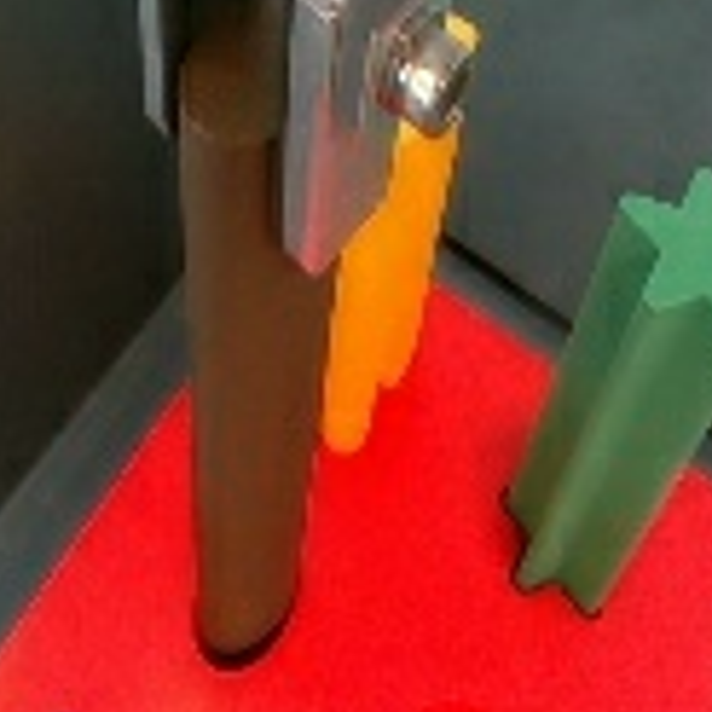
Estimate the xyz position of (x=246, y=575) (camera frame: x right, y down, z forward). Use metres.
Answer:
(-0.028, 0.041, 0.226)

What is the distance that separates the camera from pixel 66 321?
320 mm

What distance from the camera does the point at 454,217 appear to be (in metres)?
0.388

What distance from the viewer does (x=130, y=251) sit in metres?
0.339

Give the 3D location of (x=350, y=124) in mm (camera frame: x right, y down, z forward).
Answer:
(-1, -24, 126)

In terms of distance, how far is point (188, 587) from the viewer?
260 millimetres

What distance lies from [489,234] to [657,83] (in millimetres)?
75

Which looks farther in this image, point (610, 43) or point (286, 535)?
point (610, 43)

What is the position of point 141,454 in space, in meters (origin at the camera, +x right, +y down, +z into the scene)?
(-0.067, 0.023, 0.277)

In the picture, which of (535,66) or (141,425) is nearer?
(141,425)

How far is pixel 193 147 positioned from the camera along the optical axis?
141mm

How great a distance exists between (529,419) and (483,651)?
62mm

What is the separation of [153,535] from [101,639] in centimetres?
2.8

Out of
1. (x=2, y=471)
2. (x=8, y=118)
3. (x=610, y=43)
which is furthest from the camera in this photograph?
(x=610, y=43)

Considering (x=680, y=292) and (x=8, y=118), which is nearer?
(x=680, y=292)

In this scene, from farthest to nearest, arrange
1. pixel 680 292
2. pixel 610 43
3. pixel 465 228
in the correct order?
pixel 465 228 → pixel 610 43 → pixel 680 292

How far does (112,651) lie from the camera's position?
24.8 cm

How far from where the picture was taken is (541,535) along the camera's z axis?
0.256 meters

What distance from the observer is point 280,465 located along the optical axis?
20.1cm

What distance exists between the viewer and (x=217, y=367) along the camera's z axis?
17.6 centimetres

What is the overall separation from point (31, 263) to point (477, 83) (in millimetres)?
189

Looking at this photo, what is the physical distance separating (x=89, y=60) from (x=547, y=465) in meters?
0.177

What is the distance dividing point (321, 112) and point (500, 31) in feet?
0.879
